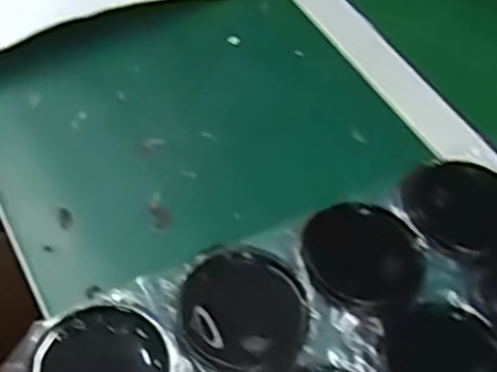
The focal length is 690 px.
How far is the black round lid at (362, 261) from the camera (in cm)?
43.0
